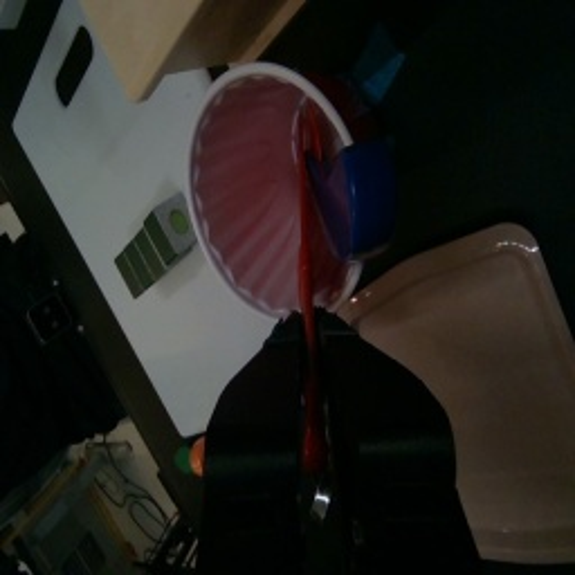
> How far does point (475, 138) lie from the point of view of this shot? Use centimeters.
~18.8 cm
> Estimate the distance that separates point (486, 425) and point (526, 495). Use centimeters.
~4.5 cm
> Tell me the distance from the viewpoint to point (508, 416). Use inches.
~8.6 in
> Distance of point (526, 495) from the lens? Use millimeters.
~230 mm
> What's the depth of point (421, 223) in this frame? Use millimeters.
~214 mm
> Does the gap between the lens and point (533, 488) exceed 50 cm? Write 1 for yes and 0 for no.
0
